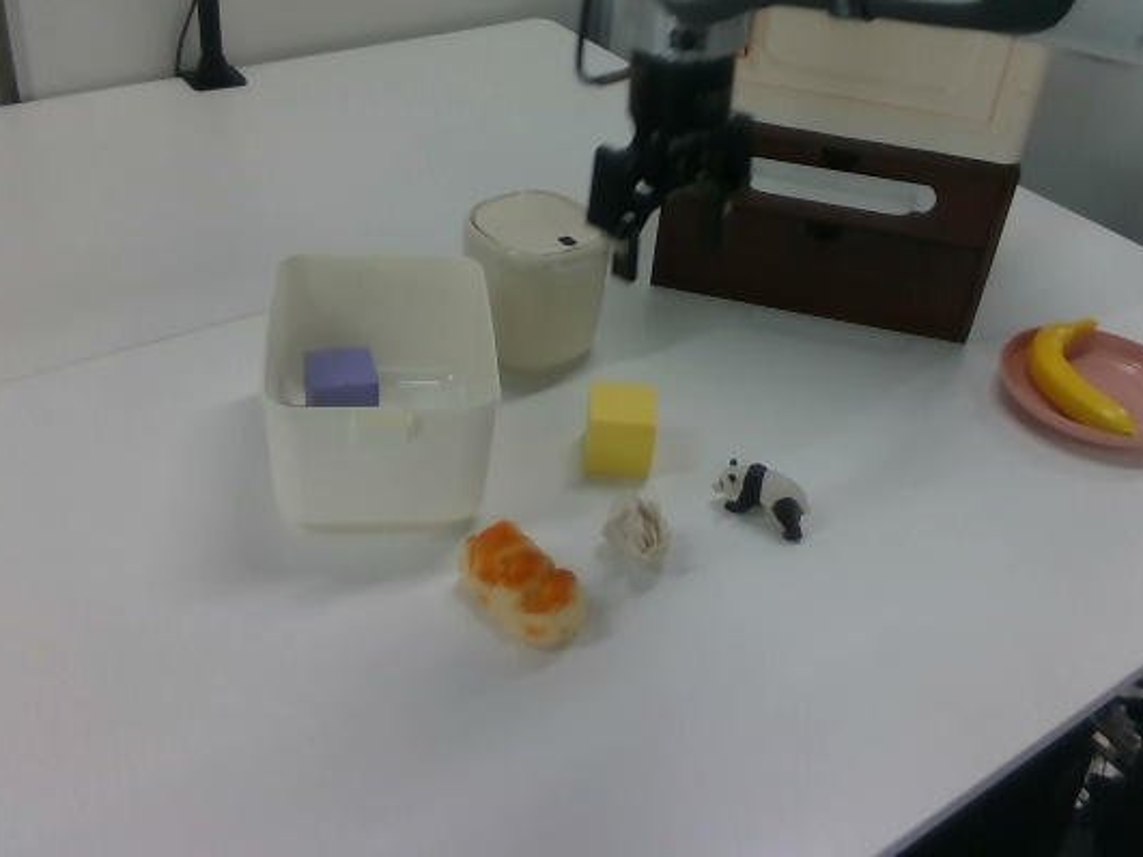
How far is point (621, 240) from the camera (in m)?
0.947
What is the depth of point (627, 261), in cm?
95.5
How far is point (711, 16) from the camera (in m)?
0.749
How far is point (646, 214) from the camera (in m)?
0.940
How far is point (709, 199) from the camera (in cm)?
100.9
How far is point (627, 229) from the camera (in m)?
0.938
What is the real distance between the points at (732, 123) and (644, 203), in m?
0.103
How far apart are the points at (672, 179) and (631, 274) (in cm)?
7.6
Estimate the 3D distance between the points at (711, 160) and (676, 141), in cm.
3.6
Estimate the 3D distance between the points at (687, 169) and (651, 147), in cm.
4.5
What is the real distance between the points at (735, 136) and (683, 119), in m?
0.090
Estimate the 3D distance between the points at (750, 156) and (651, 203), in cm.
11.0
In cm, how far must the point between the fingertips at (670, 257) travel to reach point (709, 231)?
4.4
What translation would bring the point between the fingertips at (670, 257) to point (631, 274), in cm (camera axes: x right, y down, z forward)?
-3.1, 1.5, -3.7
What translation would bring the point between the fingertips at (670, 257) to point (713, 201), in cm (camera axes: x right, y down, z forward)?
3.4, -4.3, 0.8
